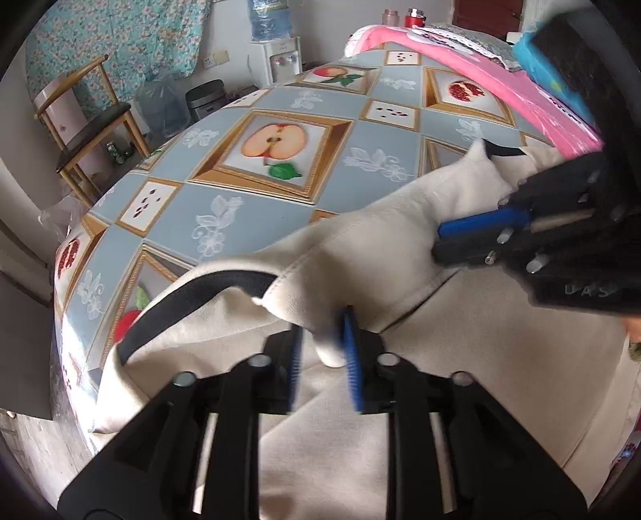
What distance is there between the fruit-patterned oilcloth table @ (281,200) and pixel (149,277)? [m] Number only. 0.125
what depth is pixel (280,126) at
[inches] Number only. 9.6
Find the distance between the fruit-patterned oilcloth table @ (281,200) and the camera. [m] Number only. 0.190
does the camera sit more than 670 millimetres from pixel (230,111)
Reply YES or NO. NO
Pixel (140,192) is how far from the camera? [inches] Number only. 8.4
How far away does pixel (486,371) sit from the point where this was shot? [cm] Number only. 10.3
